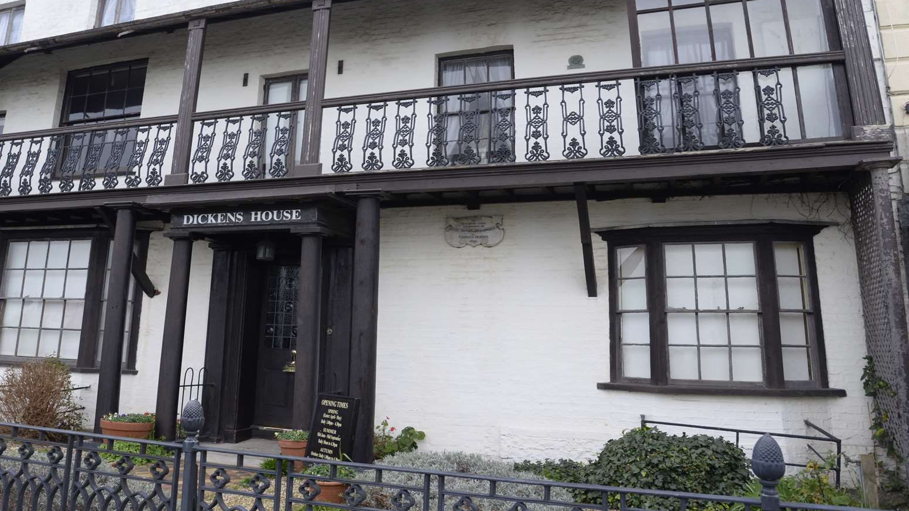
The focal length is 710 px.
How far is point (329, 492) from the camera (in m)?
6.781
